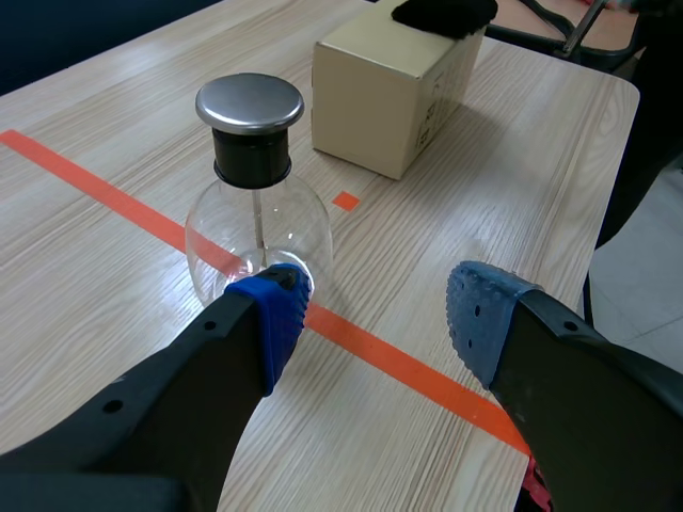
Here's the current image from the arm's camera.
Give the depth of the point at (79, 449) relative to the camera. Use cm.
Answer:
6.3 cm
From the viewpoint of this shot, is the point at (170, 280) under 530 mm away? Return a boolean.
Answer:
True
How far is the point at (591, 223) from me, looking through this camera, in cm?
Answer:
37.8 cm
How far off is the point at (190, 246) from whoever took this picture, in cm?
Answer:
24.4 cm
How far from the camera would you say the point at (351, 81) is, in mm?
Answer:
352 mm
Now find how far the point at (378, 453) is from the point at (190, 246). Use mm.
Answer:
163 mm
